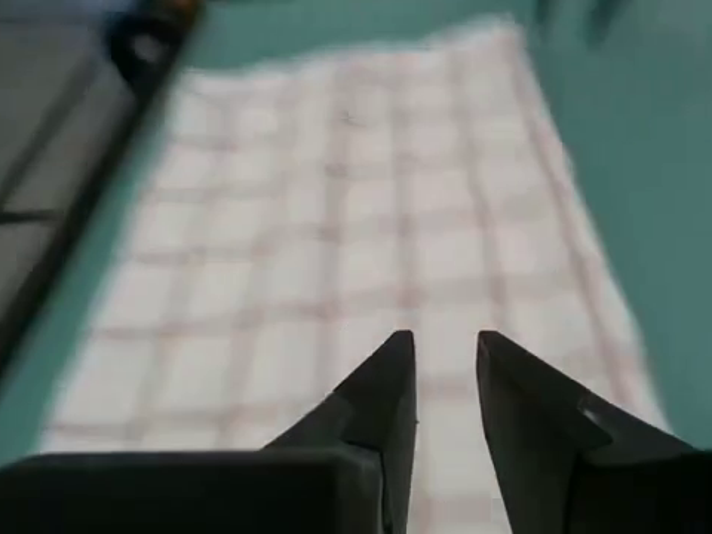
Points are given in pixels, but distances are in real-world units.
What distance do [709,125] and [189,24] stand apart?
568mm

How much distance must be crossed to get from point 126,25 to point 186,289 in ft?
1.357

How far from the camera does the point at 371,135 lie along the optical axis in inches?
17.30

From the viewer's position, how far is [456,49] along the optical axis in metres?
0.509

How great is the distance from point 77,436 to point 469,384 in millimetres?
235

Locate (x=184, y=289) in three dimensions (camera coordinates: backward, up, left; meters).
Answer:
(-0.358, -0.017, 0.122)

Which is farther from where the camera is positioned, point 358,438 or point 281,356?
point 281,356

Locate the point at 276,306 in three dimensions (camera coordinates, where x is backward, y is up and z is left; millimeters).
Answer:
(-338, -27, 54)

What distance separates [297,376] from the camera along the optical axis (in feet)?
0.993

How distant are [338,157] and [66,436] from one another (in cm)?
28.1

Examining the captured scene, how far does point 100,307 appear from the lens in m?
0.360

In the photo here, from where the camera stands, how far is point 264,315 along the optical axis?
335 millimetres

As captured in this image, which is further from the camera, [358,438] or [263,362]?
[263,362]

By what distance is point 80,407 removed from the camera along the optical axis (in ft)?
1.023

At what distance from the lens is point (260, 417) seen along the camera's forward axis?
0.947 feet

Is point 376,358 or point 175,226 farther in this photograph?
point 175,226

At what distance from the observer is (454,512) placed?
0.238 m
